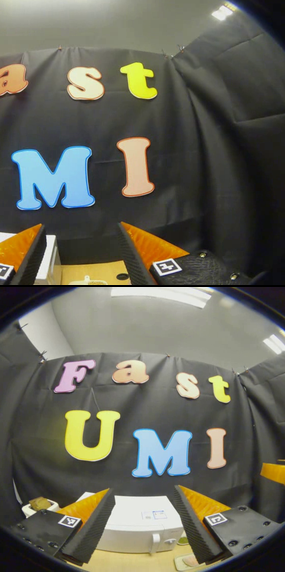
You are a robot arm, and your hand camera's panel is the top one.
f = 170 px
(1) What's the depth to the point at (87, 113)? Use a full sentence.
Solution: From where the picture was taken, the point at (87, 113) is about 62 centimeters away.
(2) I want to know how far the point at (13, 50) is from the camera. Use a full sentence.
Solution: The depth of the point at (13, 50) is 129 centimeters.
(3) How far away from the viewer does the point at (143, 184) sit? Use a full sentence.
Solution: From the viewpoint of this photo, the point at (143, 184) is 66 centimeters away.
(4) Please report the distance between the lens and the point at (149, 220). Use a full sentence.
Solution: Along the camera's viewing axis, the point at (149, 220) is 64 centimeters out.
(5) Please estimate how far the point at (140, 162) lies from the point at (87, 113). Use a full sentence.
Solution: As the crow flies, the point at (140, 162) to the point at (87, 113) is 32 centimeters.
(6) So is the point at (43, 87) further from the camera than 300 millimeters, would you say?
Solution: Yes.
